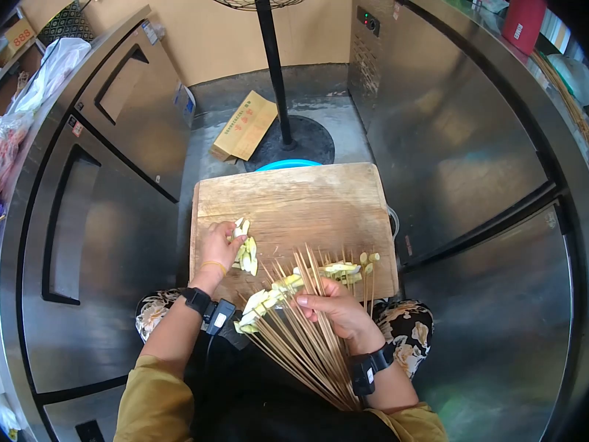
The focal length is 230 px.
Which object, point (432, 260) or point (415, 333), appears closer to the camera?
point (415, 333)

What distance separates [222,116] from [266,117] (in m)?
0.37

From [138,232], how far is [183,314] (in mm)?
351

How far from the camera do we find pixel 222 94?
1061 mm

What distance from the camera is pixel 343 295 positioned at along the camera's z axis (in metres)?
0.33

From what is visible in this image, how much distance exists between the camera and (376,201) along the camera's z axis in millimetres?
537

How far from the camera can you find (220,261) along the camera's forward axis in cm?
38.8

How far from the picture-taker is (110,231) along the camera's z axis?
434mm

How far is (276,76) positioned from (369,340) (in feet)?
2.42

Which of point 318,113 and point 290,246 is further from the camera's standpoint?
point 318,113

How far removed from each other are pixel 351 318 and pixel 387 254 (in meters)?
0.26

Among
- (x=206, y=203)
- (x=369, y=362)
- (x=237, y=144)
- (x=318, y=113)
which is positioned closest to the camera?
(x=369, y=362)

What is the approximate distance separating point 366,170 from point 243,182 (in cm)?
32.2

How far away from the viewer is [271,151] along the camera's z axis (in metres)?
1.01

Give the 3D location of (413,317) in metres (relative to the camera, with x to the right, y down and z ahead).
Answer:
(0.214, 0.169, 0.336)

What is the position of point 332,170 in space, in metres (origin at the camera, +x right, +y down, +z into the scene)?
(0.099, -0.130, 0.571)

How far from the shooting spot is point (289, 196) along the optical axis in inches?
21.59

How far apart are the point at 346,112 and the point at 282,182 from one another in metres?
0.86

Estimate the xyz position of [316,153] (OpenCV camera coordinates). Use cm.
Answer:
(10.4, -31.7, 103.6)

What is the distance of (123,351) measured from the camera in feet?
1.19

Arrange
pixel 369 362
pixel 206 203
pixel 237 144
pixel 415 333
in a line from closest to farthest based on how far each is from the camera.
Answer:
1. pixel 369 362
2. pixel 415 333
3. pixel 206 203
4. pixel 237 144

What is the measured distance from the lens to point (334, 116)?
1152mm
